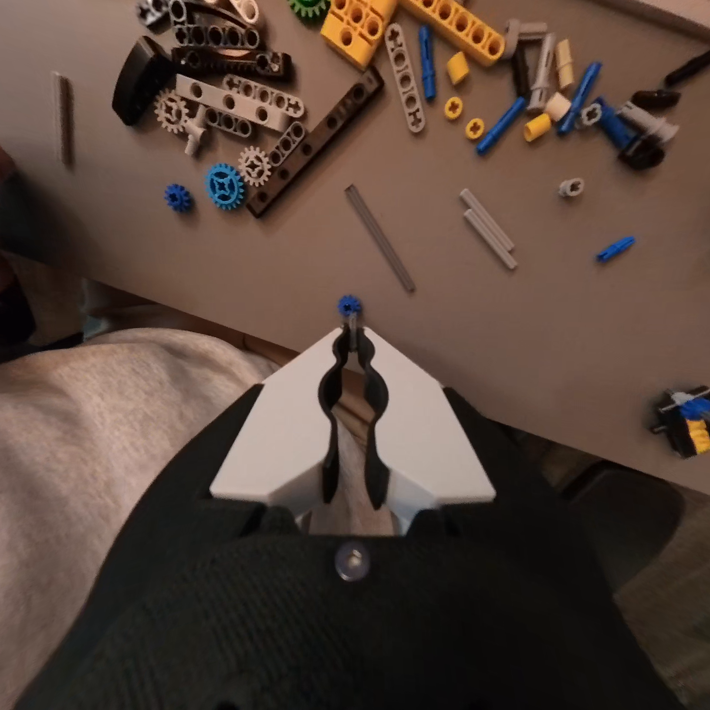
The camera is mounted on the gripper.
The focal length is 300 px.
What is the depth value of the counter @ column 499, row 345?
About 18.2 cm.
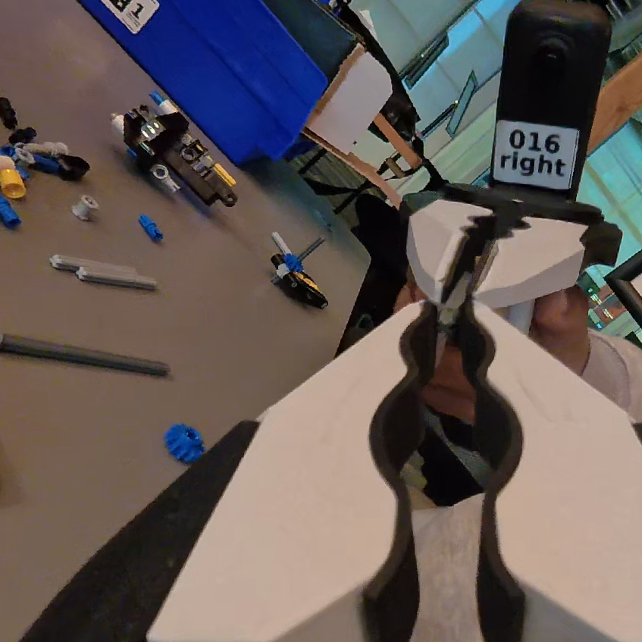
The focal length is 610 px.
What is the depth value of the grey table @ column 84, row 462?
About 19.2 cm.
